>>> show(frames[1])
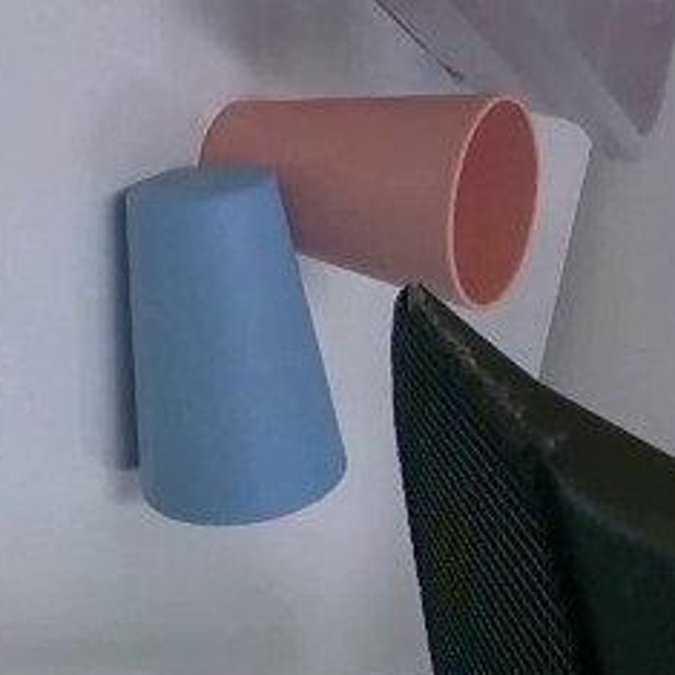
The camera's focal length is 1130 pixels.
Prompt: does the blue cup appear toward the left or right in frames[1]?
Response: left

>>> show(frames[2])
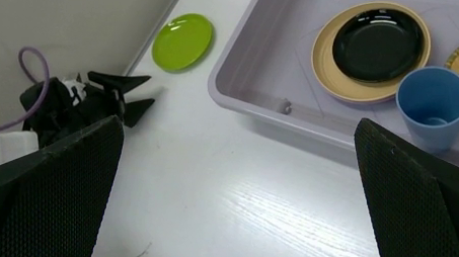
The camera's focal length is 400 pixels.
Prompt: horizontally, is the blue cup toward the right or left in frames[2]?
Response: right

